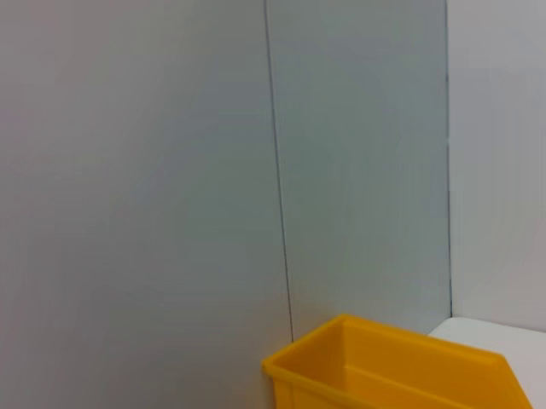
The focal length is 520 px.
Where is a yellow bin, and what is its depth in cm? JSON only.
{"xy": [355, 362], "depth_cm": 59.6}
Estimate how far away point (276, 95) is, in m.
0.496
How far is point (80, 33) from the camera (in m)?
0.346
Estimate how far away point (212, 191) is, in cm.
44.7
